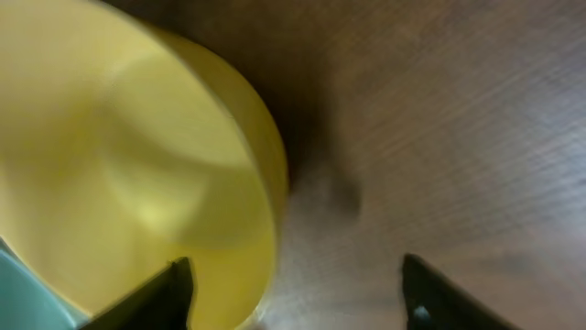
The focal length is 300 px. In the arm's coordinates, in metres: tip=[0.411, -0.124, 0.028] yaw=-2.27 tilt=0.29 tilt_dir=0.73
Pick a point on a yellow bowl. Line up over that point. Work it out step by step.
Yellow bowl: pixel (143, 168)
Spot straight below the gripper: (315, 214)
Error right in the picture ≈ -0.075 m
Error up in the picture ≈ 0.016 m
Picture right, in the arm's axes = (cos(yaw), sin(yaw)) = (cos(-2.27), sin(-2.27)) = (-0.644, -0.765)
Picture up, in the arm's axes = (-sin(yaw), cos(yaw)) = (0.765, -0.644)
Move = error right × picture right + error up × picture up = -0.075 × (-0.644, -0.765) + 0.016 × (0.765, -0.644) = (0.061, 0.047) m
New position = tip + move = (0.411, -0.124) + (0.061, 0.047) = (0.472, -0.077) m
Distance to move = √(0.061² + 0.047²) = 0.077 m
Lined up before moving (within 0.02 m)? 0.077 ≥ 0.02, so no
